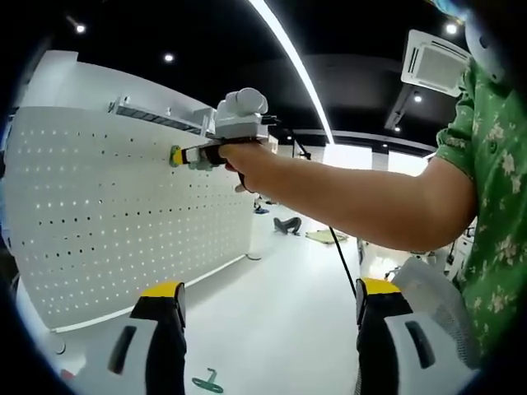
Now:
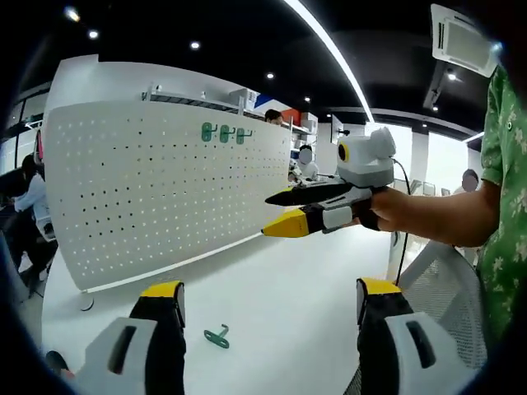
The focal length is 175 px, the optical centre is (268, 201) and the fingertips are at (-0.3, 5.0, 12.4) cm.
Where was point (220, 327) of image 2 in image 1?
[207, 371]
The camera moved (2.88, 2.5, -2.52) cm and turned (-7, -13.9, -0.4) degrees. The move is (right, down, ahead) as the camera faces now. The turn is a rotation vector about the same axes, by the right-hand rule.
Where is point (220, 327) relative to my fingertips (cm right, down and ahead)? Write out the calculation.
Same point in image 1: (207, 371)
Lens distortion: too large to triangulate
Estimated depth ≈ 22.7 cm
Right of the camera ≈ -7.9 cm
Down from the camera ≈ 20.9 cm
Offset = (right, down, depth) - fingertips = (-7.9, 20.9, 22.7) - (-0.3, 5.0, 12.4) = (-7.6, 15.9, 10.3) cm
Would closing now pinch that exact spot? no
